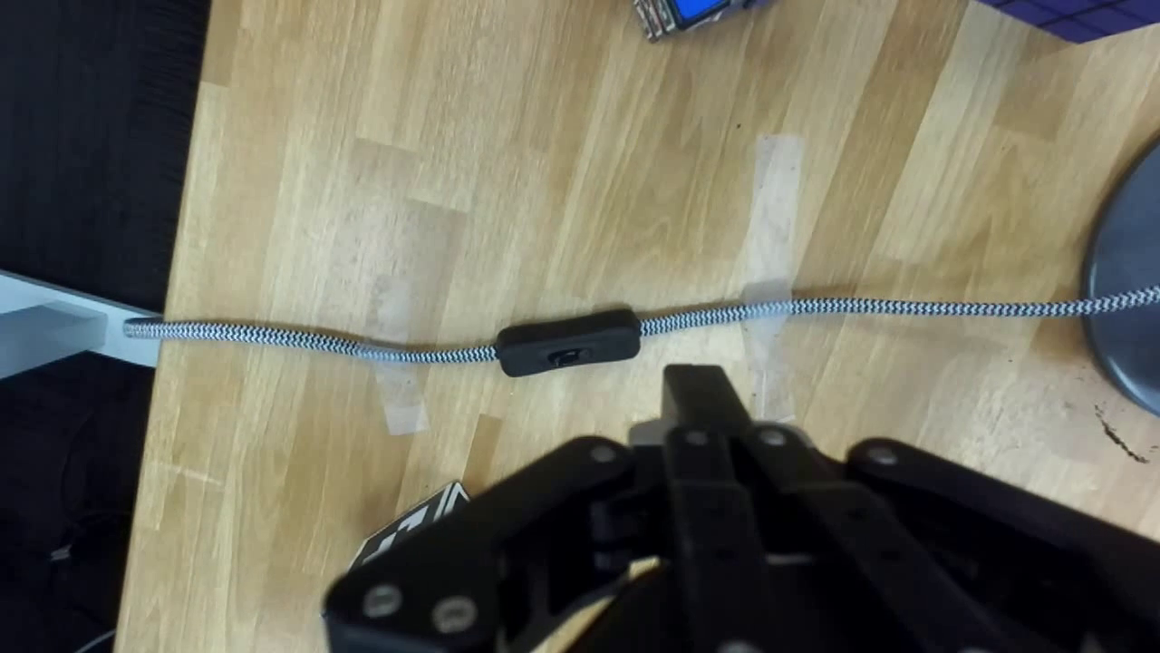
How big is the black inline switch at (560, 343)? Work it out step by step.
Physical size ≈ 5.7 cm
Opposite edges: (498, 354), (639, 331)
Size in pixels = √((639 - 498)² + (354 - 331)²) = 143 px
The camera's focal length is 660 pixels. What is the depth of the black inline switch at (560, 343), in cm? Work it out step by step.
Distance = focal length · physical size / size in pixels = 660 · 5.7 / 143 = 26.3 cm
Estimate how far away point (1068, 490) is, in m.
0.30
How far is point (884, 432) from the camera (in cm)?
29.3
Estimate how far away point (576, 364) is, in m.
0.27
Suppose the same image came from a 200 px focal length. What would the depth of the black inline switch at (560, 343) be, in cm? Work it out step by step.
Distance = focal length · physical size / size in pixels = 200 · 5.7 / 143 = 8.0 cm
